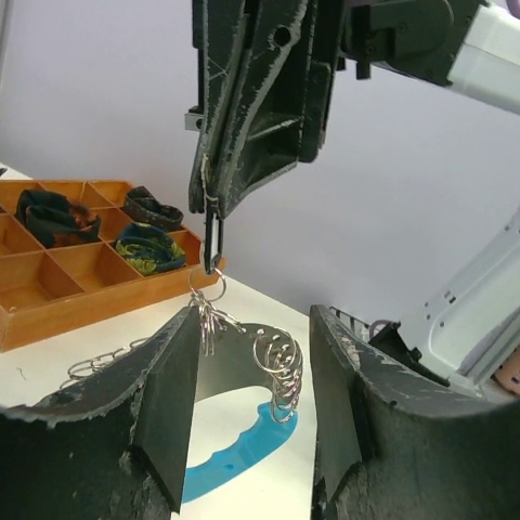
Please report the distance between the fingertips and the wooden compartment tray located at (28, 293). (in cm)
From the fingertips, the distance to the wooden compartment tray located at (28, 293) comes to 43.1 cm.
